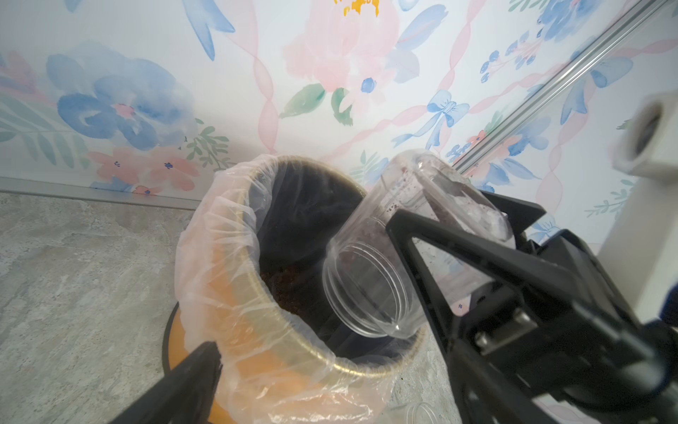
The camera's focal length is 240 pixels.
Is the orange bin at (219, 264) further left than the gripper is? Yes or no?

yes

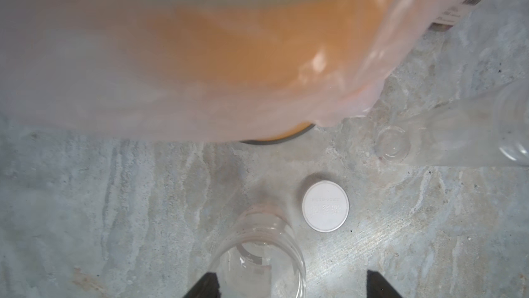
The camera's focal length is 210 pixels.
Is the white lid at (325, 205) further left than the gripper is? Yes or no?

no

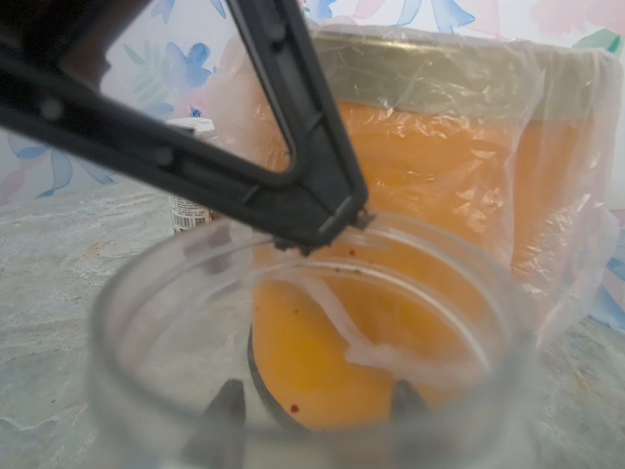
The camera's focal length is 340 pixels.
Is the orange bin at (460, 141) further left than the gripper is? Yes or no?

no

